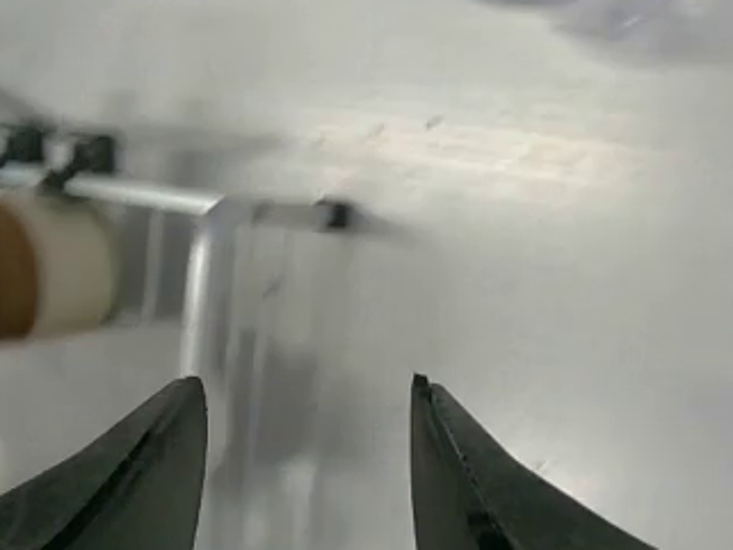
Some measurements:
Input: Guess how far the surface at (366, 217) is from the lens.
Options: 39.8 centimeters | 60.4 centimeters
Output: 39.8 centimeters
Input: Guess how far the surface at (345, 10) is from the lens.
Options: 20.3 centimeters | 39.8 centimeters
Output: 39.8 centimeters
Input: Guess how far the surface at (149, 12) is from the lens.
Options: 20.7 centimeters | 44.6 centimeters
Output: 44.6 centimeters
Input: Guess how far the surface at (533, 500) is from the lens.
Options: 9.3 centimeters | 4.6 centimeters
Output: 9.3 centimeters
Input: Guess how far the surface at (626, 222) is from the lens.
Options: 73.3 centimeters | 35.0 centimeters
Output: 35.0 centimeters
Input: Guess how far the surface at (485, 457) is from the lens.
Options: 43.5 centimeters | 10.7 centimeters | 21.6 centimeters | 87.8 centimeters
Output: 10.7 centimeters
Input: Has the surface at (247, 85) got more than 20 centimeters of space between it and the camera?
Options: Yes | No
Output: Yes
